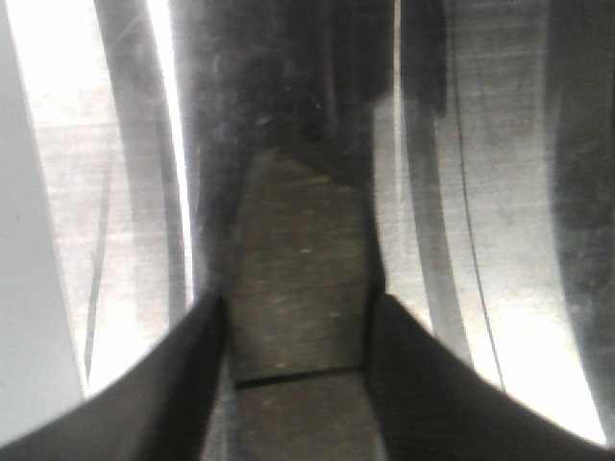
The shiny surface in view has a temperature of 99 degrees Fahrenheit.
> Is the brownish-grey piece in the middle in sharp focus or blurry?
Blurry
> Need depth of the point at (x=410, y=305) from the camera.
0.128 m
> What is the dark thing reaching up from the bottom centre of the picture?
It looks like part of the gripper, with a brownish-grey pad flanked by dark, blurry sides.
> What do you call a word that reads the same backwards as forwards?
A palindrome
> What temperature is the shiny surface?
The shiny surface is at 99 degrees Fahrenheit.
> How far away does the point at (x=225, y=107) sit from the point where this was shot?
0.108 m
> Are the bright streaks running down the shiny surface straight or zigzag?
Fairly straight
